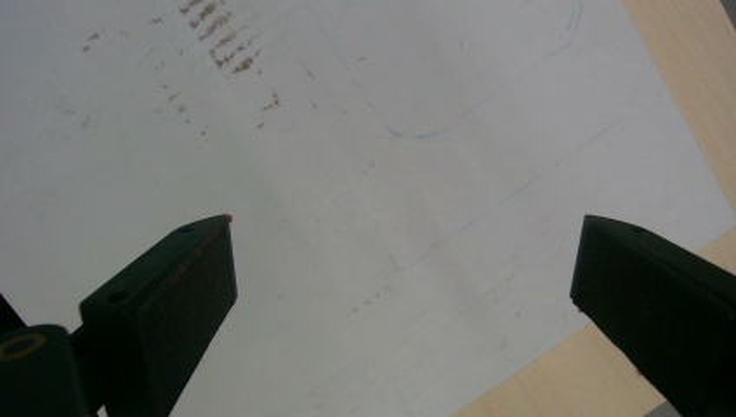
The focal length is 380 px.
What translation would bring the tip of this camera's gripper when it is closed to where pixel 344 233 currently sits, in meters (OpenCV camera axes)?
(-0.026, 0.013, 0.173)

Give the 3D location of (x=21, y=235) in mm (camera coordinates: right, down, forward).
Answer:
(-251, 20, 271)

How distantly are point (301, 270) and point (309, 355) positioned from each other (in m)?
0.067

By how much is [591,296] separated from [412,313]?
0.698 feet

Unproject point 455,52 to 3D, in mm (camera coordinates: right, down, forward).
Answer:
(66, -115, 280)

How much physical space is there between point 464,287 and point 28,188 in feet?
1.080

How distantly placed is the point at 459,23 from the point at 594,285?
24.6 centimetres

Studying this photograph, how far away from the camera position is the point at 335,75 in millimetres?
276

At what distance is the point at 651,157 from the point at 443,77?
7.04 inches

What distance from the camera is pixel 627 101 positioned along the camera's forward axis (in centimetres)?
29.2

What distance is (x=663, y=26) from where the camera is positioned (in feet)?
0.994

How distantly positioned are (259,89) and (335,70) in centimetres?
5.7

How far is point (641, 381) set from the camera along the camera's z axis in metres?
0.313

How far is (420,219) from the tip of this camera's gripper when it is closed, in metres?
0.179

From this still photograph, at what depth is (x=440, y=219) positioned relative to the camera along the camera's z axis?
0.289m

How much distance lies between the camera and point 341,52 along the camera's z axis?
0.275m

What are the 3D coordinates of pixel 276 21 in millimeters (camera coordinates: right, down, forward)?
(-65, -134, 271)

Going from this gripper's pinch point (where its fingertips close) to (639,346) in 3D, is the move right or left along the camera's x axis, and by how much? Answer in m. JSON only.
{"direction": "right", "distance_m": 0.047}

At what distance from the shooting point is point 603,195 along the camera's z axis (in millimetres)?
296

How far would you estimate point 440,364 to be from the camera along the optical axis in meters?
0.298

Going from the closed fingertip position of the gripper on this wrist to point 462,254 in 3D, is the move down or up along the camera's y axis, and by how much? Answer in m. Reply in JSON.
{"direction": "down", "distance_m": 0.029}

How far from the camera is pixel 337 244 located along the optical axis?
0.938 ft
